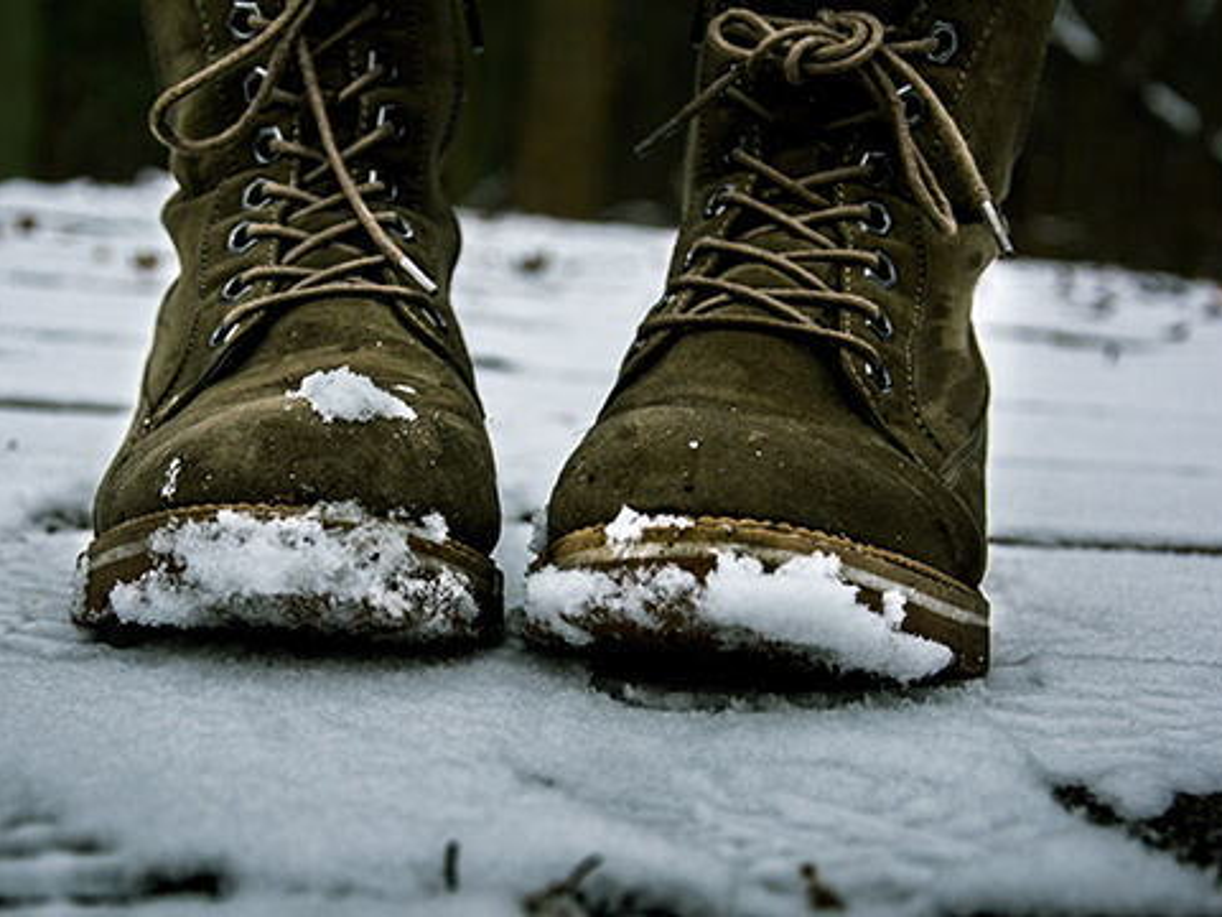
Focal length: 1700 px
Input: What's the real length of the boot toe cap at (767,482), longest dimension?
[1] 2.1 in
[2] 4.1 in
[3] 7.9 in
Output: 2
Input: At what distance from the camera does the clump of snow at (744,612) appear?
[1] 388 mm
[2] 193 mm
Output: 1
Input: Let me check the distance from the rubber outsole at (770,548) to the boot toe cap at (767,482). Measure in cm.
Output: 2.0 cm
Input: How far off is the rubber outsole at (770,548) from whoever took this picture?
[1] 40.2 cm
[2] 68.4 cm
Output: 1
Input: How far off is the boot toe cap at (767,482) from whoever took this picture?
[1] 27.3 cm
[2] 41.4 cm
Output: 2
